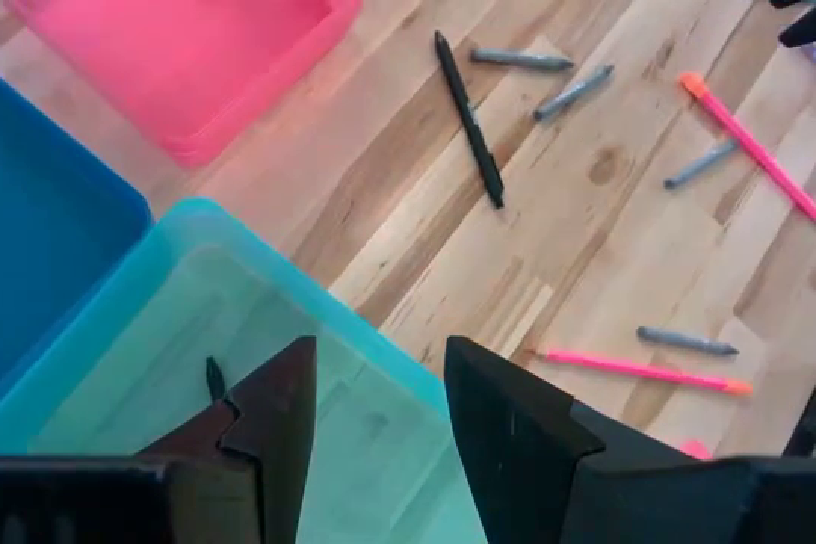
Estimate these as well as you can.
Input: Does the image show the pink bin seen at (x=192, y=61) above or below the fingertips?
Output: The pink bin seen at (x=192, y=61) appears above the fingertips in the image.
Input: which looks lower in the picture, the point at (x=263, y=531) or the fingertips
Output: In the picture, the point at (x=263, y=531) appears lower than the fingertips.
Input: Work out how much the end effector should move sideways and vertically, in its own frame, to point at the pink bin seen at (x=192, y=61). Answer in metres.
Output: It's 0.118 metres to the left and 0.081 metres up in the gripper's frame.
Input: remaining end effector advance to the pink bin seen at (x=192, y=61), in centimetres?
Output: About 27.5 centimetres along the axis.
